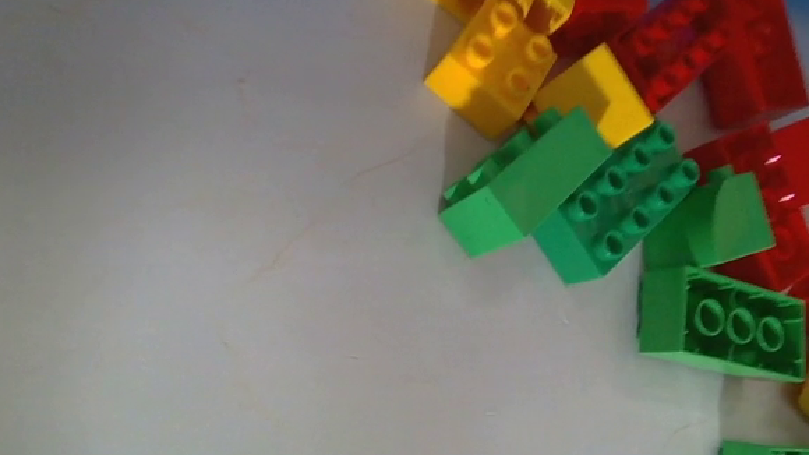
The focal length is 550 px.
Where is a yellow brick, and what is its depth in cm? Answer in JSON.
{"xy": [593, 84], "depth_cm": 18.3}
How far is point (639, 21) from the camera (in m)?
0.204
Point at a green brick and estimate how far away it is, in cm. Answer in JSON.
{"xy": [705, 320], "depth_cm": 19.9}
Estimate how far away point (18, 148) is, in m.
0.141
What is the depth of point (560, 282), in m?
0.198
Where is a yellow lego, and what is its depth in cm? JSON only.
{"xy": [494, 69], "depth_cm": 17.6}
